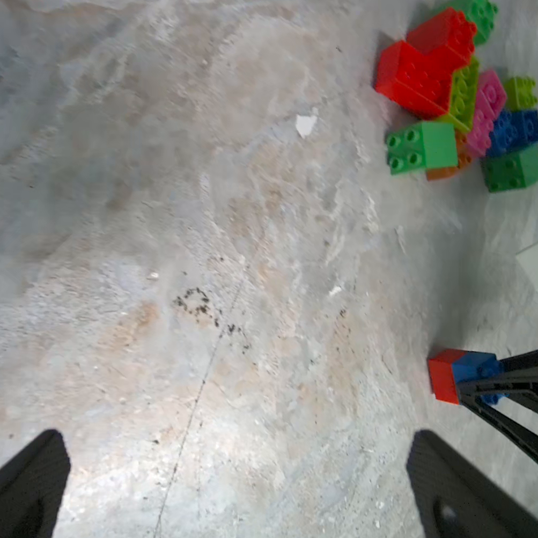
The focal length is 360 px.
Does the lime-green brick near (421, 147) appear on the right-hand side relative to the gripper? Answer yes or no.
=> yes
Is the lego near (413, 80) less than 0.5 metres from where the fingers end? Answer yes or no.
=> yes
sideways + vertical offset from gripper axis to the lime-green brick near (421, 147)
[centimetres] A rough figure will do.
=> Go 14 centimetres right and 2 centimetres up.
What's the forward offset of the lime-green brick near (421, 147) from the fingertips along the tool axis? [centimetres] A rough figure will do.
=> Around 21 centimetres forward.
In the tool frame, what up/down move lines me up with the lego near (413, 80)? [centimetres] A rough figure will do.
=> Move the gripper 6 centimetres up.
